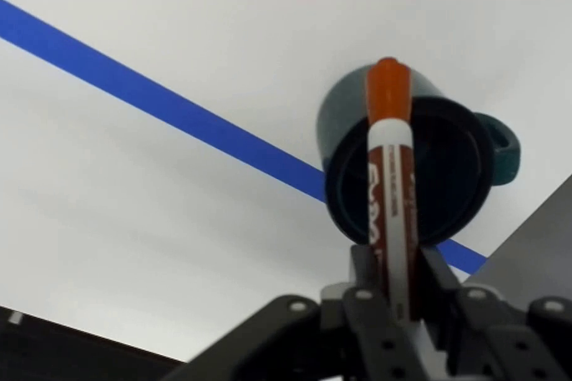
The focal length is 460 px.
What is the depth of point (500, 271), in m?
0.916
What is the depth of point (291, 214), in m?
0.382
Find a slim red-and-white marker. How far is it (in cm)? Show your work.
Location: (390, 153)
Endpoints: (368, 190), (414, 189)
Size in the image = √((414 - 368)² + (190 - 189)²) = 46 px
Actual size ≈ 1.7 cm
Depth = focal length · actual size / size in the image = 460 · 1.7 / 46 = 17.0 cm
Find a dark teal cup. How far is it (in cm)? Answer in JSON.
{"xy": [465, 143], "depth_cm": 26.5}
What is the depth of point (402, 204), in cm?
16.5
